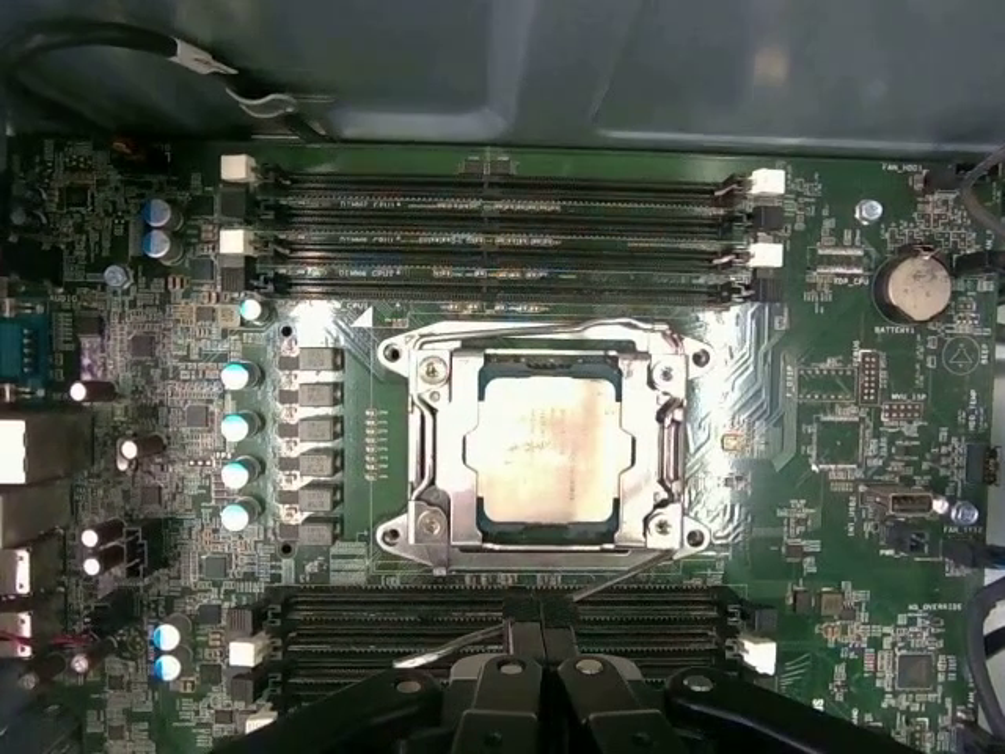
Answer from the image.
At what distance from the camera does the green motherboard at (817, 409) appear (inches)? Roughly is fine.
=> 8 inches
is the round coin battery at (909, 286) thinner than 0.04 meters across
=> yes
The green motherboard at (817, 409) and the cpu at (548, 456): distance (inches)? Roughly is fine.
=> 3 inches
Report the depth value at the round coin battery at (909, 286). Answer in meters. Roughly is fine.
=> 0.19 meters
